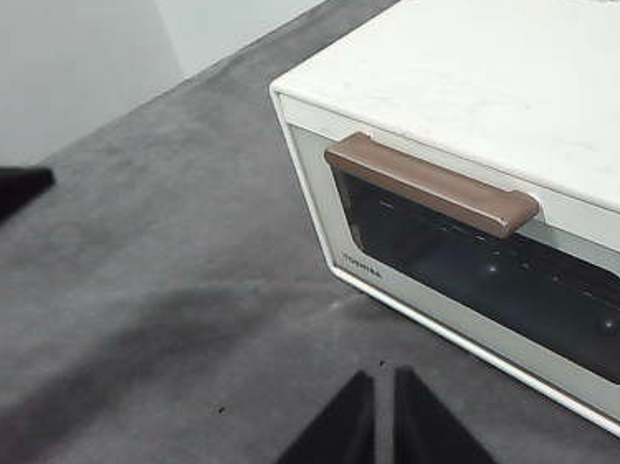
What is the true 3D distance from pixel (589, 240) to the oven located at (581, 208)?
19mm.
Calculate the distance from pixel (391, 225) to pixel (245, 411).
174mm.
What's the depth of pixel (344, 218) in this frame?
546mm.
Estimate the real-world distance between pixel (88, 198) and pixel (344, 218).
384mm.
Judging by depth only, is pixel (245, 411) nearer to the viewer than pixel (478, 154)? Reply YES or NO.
NO.
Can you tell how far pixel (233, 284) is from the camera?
661mm.
